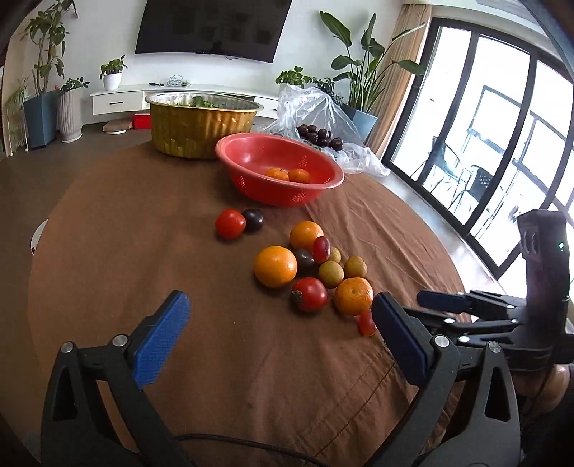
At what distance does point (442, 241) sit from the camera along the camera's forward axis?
58.33 inches

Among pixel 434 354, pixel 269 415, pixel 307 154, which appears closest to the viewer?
pixel 434 354

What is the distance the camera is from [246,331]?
0.165 metres

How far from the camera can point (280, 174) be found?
323mm

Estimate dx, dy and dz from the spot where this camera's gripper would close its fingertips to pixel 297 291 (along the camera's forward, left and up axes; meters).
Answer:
(0.052, -0.015, -0.017)

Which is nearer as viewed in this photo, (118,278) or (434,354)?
(434,354)

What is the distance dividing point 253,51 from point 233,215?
2.171 meters

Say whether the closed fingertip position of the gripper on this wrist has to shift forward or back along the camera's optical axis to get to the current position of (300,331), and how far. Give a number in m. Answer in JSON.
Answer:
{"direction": "forward", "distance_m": 0.046}

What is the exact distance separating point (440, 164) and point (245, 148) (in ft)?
8.368

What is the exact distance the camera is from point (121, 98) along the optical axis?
126.6 centimetres

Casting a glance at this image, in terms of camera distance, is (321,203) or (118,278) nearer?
(118,278)

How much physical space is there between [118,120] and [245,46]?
1.438 meters

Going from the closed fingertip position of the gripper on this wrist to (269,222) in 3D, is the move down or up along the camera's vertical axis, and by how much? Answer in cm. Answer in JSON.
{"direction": "up", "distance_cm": 4.5}

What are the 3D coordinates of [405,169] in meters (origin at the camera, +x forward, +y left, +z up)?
(2.385, -1.571, 0.760)

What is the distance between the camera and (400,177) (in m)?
2.398

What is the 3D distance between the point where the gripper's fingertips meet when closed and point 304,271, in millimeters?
96

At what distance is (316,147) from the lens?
1.368 feet

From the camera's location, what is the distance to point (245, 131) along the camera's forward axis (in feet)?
1.276

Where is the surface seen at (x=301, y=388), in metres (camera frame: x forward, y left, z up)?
(0.136, -0.016, -0.119)

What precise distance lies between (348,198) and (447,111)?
96.46 inches

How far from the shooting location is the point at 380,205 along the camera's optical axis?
42.1 centimetres

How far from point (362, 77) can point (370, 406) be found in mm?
2548

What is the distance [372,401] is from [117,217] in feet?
1.062

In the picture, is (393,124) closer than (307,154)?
No

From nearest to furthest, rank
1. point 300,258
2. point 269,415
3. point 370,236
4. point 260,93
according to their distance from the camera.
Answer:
1. point 269,415
2. point 300,258
3. point 370,236
4. point 260,93

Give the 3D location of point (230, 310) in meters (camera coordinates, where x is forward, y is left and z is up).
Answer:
(0.175, 0.041, -0.068)

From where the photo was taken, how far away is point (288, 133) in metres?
0.418
